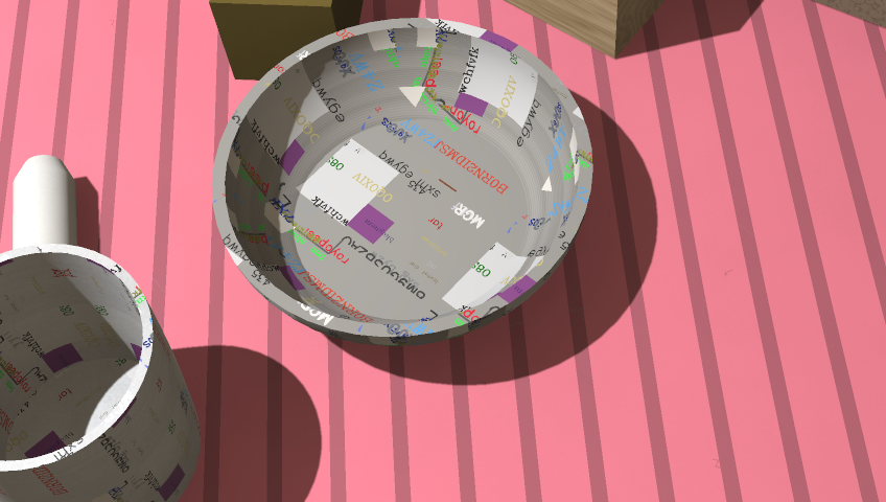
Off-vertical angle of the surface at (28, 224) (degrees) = 78°
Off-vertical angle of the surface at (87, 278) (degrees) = 1°
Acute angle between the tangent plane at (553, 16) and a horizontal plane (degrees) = 90°
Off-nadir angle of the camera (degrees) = 31°
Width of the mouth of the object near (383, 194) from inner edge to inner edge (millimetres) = 101 millimetres
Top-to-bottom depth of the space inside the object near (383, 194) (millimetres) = 27 millimetres
